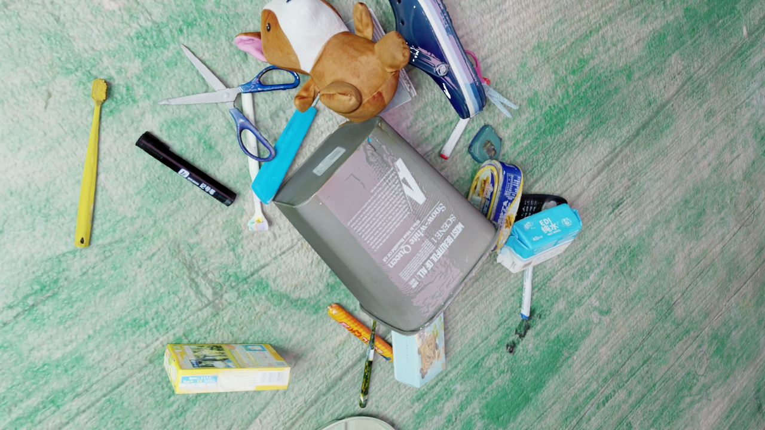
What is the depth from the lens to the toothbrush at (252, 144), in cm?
70.1
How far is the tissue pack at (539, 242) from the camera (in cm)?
92.7
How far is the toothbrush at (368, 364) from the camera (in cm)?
82.6
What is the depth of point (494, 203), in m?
0.859
